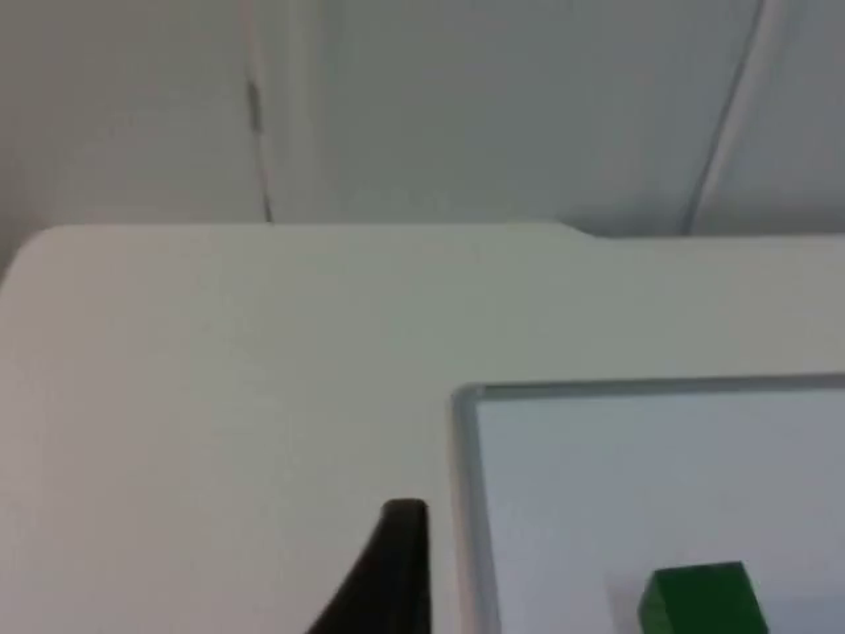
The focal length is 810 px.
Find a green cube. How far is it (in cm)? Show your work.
Location: (693, 600)
Endpoints: (642, 598), (755, 598)
Apparent span = 755 - 642 = 113 px
Physical span ≈ 5.9 cm
Distance = focal length · physical span / apparent span = 810 · 5.9 / 113 = 42.3 cm
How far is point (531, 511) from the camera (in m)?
0.524
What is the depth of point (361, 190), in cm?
71.4
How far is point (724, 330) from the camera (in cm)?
65.2
